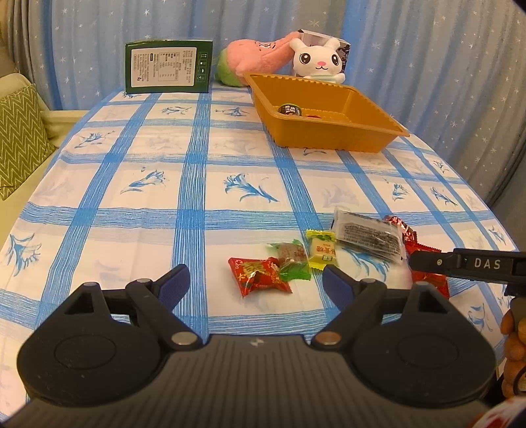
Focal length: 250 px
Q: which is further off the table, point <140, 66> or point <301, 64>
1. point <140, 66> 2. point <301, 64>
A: 2
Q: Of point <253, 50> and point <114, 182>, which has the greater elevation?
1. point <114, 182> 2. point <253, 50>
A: 2
